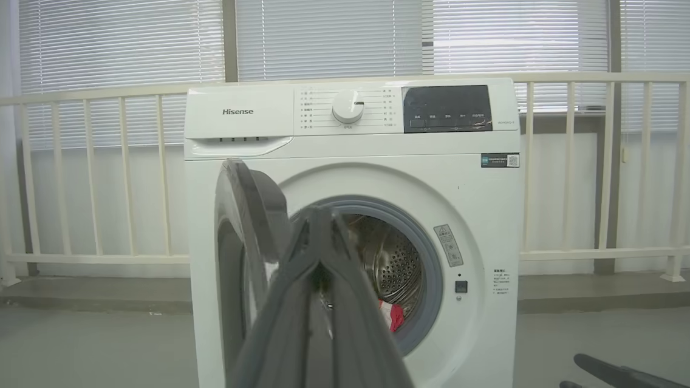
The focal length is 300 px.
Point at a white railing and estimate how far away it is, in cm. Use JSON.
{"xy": [560, 255], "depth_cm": 139.7}
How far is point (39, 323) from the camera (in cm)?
126.7
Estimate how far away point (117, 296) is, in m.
1.388
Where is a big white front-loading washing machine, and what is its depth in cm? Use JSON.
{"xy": [392, 149], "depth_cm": 50.2}
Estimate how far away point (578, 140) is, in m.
1.458
